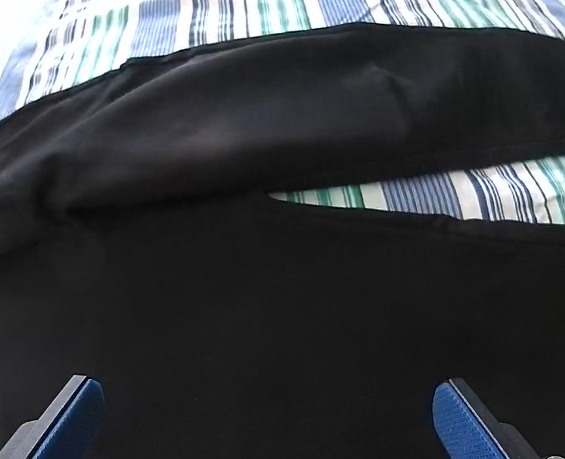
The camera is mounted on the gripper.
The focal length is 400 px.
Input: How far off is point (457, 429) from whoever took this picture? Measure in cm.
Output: In camera coordinates, point (457, 429) has a depth of 9.1cm.
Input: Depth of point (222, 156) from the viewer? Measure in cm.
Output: Point (222, 156) is at a depth of 23.8cm.
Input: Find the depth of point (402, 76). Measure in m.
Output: From the viewpoint of this photo, point (402, 76) is 0.273m away.
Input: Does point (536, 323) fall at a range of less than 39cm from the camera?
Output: yes
